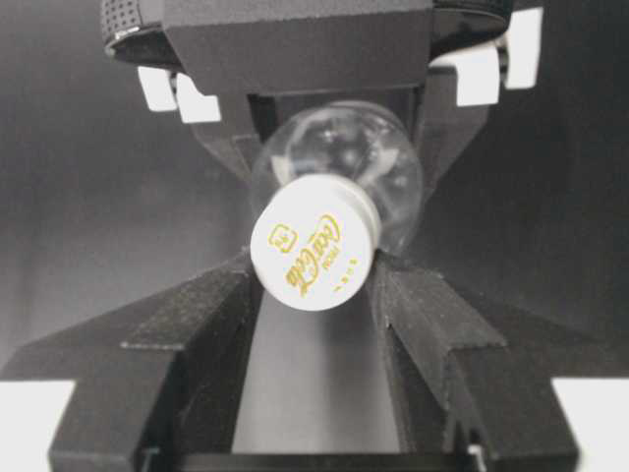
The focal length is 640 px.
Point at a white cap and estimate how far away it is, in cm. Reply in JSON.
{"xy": [315, 238], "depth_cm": 14.9}
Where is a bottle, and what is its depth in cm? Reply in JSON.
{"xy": [337, 182], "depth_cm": 15.4}
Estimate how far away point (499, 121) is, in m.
0.340
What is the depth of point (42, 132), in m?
0.373
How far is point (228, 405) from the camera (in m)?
0.132
